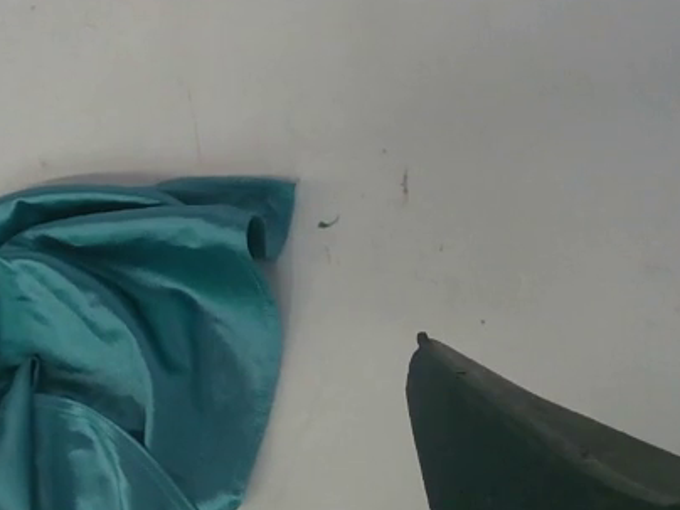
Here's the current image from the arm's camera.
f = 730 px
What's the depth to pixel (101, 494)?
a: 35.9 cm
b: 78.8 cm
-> a
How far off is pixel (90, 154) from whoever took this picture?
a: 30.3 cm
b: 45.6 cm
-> b
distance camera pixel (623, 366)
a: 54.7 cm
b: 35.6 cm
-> b
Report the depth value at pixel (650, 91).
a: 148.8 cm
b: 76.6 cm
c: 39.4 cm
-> c
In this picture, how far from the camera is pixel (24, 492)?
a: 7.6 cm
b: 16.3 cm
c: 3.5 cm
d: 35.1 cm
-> d
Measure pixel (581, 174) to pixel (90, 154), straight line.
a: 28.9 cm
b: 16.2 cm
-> a
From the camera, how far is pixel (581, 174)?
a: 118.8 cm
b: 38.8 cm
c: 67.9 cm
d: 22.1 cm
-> b
